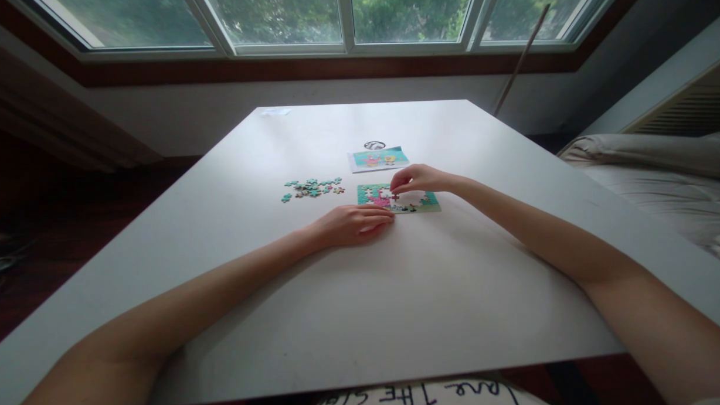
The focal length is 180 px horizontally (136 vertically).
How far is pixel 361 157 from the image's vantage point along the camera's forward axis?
46.3 cm

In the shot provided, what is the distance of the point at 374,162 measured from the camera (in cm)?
44.1

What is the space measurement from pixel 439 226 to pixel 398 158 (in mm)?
259

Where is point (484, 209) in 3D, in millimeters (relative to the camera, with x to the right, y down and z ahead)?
(184, 13, 250)

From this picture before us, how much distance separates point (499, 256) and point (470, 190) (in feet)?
0.442

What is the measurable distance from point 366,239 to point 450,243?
0.130m

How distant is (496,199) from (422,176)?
113 mm

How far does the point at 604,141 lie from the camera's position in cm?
88.5

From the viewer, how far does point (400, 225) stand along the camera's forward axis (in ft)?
0.984

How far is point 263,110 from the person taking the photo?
776 mm

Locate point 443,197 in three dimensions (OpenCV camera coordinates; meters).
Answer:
(0.166, -0.014, 0.341)

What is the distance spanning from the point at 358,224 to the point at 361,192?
135 millimetres

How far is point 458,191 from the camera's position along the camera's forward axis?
0.842 ft

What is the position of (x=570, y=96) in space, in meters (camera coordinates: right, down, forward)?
(1.880, -1.263, 1.418)

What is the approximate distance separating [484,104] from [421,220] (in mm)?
1674

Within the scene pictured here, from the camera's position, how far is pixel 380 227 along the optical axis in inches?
11.22

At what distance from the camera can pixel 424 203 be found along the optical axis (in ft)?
1.095

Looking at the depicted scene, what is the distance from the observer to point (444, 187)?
0.265 metres
